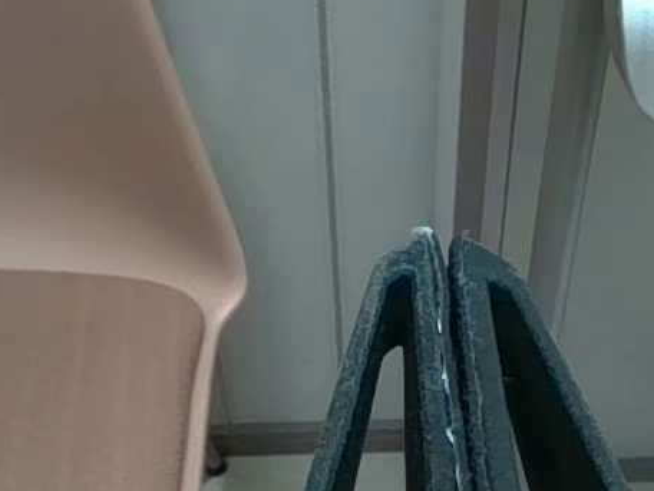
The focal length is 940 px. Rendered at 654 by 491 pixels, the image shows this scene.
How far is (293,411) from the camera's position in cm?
104.8

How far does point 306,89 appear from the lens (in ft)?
2.429

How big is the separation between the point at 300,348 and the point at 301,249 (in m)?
0.146

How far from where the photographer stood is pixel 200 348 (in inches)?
22.27

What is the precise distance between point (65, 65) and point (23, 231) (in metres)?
0.136

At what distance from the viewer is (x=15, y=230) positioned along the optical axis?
2.153ft

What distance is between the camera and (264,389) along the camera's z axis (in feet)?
3.345

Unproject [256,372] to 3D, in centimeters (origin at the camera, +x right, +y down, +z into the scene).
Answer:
(-7.3, 13.5, 100.0)

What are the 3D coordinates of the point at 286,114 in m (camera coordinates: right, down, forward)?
(-0.030, -0.105, 0.757)

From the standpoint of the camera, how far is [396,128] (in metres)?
0.760

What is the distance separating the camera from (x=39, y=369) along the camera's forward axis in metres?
0.556

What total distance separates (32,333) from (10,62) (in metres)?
0.167

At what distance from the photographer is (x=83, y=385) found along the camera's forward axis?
0.542 metres

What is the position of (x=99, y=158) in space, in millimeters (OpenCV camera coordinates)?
(-145, -56, 613)

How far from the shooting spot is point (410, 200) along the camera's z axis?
31.93 inches
